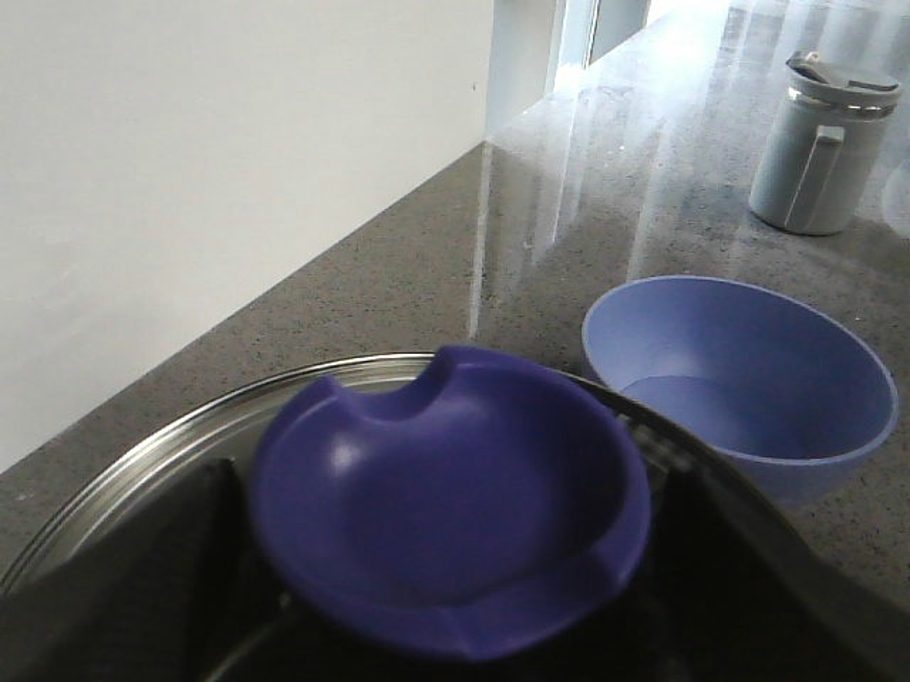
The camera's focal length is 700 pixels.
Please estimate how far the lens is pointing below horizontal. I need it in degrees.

37

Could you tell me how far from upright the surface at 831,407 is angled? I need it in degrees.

5

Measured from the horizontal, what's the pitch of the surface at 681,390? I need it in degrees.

9

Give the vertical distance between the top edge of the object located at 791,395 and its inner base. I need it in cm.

6.0

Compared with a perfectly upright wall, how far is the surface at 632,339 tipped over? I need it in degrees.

24

